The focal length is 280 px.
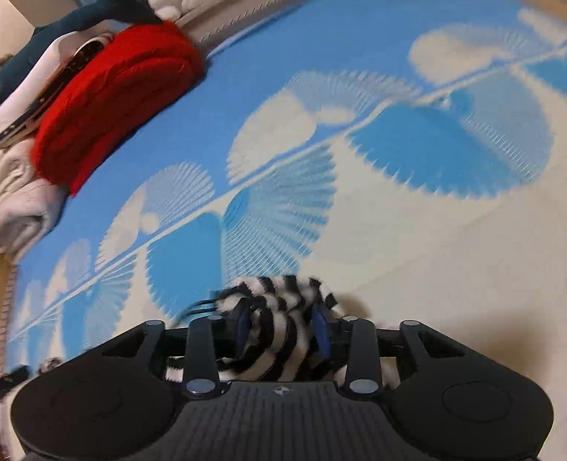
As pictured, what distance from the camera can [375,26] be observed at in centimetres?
39.5

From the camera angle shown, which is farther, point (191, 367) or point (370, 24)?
point (370, 24)

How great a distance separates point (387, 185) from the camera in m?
0.229

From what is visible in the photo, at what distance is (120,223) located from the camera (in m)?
0.425

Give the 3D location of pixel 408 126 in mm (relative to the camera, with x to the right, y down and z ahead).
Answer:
(129, -110, 251)

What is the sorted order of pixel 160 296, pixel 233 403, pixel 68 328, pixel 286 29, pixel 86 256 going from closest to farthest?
pixel 233 403 → pixel 160 296 → pixel 68 328 → pixel 86 256 → pixel 286 29

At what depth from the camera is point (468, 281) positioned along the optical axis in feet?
0.525

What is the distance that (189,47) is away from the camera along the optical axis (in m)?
0.564

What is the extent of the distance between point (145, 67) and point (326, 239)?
23.29 inches

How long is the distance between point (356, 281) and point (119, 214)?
0.436 metres

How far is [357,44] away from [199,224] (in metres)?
0.388

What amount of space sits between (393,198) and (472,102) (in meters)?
0.166

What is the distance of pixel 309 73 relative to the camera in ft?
1.260

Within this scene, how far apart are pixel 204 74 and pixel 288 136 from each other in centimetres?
44.6

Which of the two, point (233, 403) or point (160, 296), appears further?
point (160, 296)

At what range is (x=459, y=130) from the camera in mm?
221

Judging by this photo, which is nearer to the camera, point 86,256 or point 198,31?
point 86,256

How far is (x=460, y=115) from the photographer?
0.749 ft

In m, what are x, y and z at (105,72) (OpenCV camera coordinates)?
(-0.412, -0.374, 0.463)

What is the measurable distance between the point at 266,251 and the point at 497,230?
0.202 meters

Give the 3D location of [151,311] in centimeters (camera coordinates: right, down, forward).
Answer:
(-15.7, 9.4, 29.0)

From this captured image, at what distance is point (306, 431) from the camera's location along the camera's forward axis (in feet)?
0.138

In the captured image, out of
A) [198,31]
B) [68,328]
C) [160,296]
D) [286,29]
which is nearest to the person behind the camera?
[160,296]
